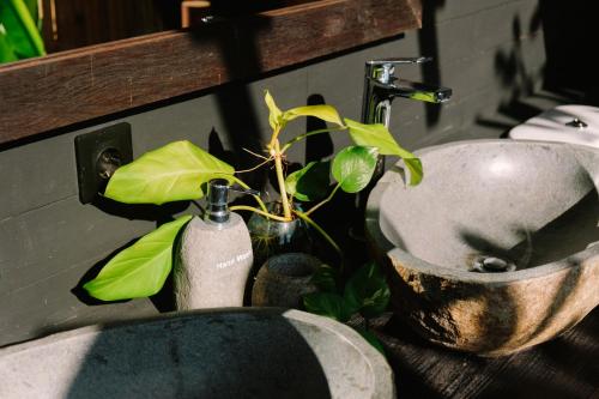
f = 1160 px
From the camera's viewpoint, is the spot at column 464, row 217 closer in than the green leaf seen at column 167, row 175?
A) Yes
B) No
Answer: B
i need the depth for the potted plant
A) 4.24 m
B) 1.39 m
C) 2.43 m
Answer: B
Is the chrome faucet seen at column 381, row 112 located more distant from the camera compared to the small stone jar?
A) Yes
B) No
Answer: A
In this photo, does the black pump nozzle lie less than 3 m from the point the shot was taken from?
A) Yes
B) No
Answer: A
